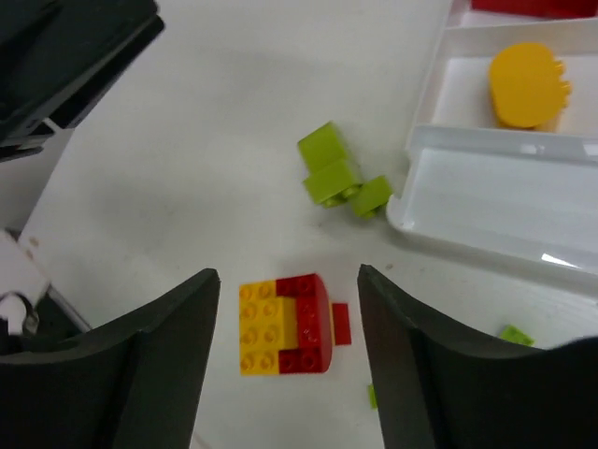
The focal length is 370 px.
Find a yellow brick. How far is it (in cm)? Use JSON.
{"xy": [256, 362], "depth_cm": 24.8}
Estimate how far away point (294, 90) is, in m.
0.371
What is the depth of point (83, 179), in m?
0.513
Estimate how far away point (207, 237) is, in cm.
37.6
